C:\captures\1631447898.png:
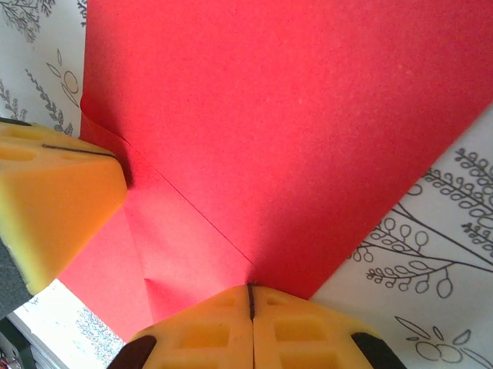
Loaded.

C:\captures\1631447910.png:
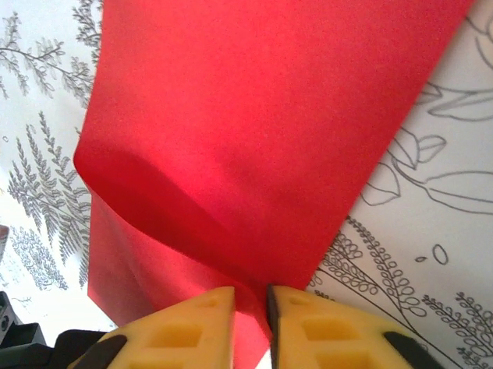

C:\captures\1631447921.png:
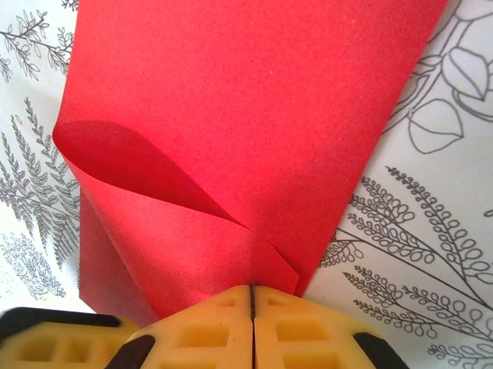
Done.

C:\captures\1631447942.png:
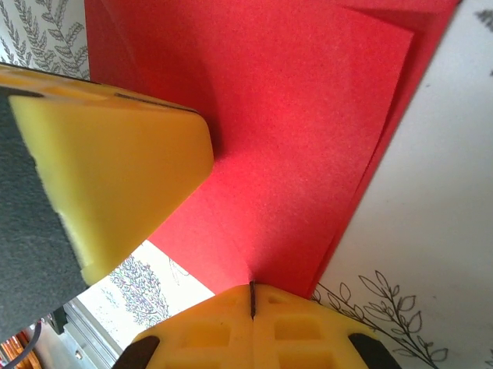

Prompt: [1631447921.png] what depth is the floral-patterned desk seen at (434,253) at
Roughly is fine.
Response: 0.06 m.

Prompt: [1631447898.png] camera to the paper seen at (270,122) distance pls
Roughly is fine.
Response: 0.07 m.

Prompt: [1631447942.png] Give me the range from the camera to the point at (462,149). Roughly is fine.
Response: 0.05 m.

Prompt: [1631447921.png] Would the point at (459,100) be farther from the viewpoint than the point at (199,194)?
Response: No.

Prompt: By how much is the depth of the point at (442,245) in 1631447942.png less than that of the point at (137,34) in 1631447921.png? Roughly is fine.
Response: 0.03 m.

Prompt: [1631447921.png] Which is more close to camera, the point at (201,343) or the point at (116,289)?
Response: The point at (201,343).

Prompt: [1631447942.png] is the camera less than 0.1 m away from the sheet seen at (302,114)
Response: Yes.

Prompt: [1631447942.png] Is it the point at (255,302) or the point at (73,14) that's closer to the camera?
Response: The point at (255,302).

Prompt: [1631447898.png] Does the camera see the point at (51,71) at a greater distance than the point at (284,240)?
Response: Yes.

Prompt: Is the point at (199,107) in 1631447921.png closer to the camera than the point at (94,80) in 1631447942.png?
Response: Yes.

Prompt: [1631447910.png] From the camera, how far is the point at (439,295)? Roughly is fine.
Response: 0.07 m.

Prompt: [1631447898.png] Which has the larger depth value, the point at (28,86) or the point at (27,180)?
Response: The point at (28,86).

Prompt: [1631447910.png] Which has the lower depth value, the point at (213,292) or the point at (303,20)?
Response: The point at (303,20).

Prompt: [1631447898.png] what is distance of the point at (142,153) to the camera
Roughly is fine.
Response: 0.10 m.

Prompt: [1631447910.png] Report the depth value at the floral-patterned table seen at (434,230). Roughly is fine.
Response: 0.06 m.

